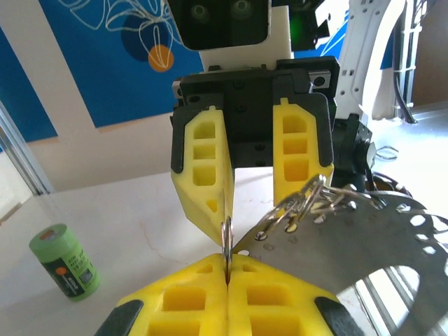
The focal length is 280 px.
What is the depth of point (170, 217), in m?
0.528
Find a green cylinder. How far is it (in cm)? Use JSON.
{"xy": [57, 248], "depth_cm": 35.5}
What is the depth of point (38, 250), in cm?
34.9
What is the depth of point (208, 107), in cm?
14.3
